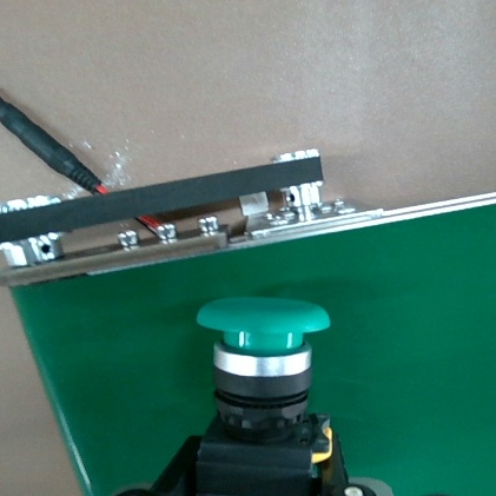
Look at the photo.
Longest visible extent of the green button at x=258, y=325?
0.037 m
